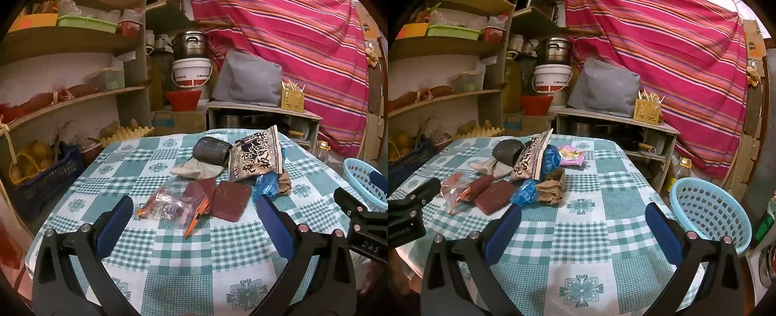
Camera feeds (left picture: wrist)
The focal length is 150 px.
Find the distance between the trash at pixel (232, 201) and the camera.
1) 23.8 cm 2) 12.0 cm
1
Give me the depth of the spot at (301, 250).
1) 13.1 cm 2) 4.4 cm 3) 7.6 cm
2
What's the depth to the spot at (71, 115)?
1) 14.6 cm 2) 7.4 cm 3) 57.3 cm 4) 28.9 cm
3
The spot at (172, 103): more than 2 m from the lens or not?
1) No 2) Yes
1
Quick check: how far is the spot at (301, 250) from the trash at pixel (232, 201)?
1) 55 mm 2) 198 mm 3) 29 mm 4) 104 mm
2
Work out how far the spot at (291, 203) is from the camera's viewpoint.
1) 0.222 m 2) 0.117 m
1
